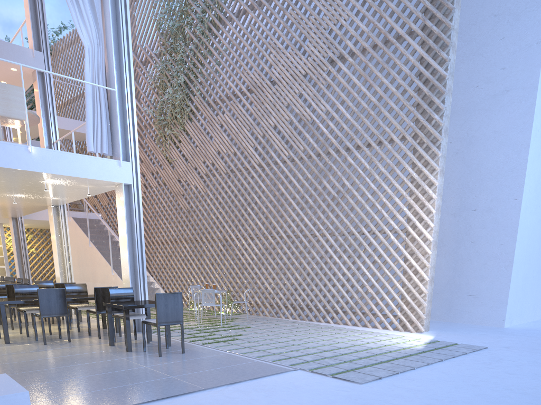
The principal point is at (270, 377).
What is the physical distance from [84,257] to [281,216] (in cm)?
351

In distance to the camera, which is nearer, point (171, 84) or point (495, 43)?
point (495, 43)

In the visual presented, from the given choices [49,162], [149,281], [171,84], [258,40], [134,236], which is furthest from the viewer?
[149,281]

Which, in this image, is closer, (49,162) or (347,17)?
(49,162)

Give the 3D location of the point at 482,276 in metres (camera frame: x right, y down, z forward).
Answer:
(2.16, -1.03, 4.43)

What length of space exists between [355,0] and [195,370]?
12.1ft

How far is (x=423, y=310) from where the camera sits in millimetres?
3980

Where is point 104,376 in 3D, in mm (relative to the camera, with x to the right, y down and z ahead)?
(-898, -1, 2350)

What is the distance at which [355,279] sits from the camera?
18.3 ft

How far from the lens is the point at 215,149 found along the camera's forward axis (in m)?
5.20

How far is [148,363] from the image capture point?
105 inches

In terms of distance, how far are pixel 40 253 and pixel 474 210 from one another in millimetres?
7663

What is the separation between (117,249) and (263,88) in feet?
10.9

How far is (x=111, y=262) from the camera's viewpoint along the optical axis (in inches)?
241

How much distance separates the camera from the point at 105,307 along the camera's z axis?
10.4 feet

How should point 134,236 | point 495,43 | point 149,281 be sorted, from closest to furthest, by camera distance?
point 134,236 < point 495,43 < point 149,281

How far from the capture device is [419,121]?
3698 millimetres

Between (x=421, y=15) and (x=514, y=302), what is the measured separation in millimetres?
2663

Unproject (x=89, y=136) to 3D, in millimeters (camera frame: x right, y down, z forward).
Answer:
(-1407, -1866, 3371)

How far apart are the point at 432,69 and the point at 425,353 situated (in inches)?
95.0

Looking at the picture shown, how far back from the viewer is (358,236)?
13.7 feet

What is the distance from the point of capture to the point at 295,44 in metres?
4.31

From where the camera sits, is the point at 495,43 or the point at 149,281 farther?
the point at 149,281
